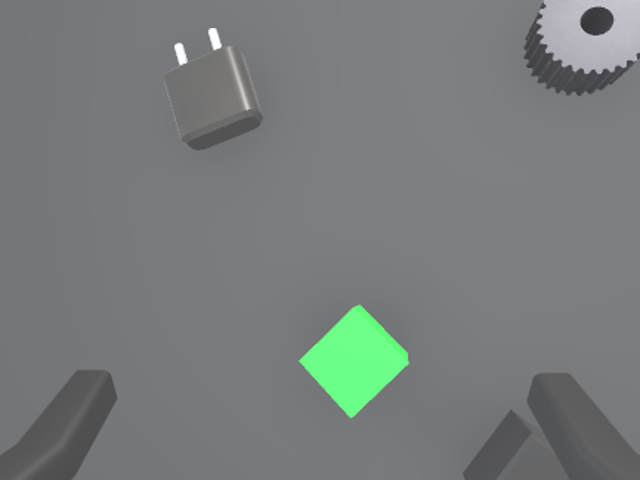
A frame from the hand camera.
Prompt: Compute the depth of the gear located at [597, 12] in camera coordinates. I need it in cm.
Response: 18.6 centimetres.

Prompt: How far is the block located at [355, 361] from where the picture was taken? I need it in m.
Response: 0.177 metres.

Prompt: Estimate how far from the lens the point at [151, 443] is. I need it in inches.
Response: 8.5 inches.

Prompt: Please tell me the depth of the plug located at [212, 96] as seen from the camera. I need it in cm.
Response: 20.9 centimetres.

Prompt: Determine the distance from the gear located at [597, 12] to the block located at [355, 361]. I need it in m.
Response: 0.170 metres.

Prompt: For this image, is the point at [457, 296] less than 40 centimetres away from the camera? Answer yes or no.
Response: Yes.

